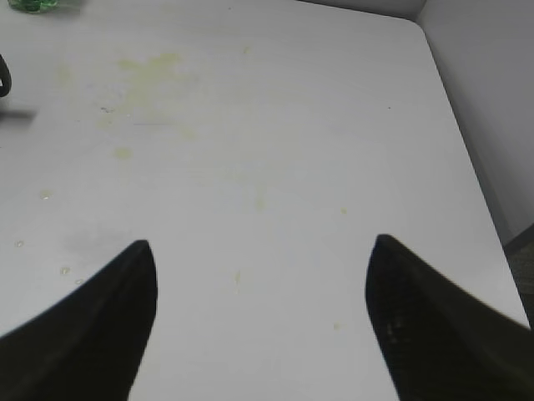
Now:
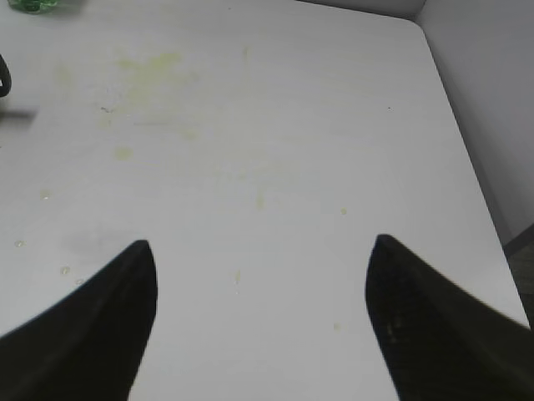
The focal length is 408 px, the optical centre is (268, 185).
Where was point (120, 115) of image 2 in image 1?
[120, 115]
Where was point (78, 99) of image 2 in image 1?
[77, 99]
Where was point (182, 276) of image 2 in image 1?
[181, 276]
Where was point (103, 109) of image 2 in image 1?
[102, 109]
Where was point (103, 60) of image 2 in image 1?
[102, 60]
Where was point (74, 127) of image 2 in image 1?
[74, 127]
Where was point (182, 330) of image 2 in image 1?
[181, 330]
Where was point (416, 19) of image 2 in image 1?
[417, 19]
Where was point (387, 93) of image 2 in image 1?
[387, 92]
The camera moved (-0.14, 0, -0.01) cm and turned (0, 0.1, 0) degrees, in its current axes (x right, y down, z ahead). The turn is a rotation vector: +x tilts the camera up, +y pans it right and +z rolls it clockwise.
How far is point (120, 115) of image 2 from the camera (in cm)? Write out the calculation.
In image 1: (120, 115)
Lens distortion: small
Without the rotation = (120, 115) rotated by (0, -0.1, 0) degrees = (119, 115)
Disparity in x = 119 − 120 = -1 px, too small to triangulate
Depth by eye ≈ 41.9 cm
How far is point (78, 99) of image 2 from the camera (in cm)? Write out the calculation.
In image 1: (77, 99)
Lens distortion: small
Without the rotation = (77, 99) rotated by (0, -0.1, 0) degrees = (76, 99)
Disparity in x = 76 − 78 = -2 px, too small to triangulate
Depth by eye ≈ 42.4 cm
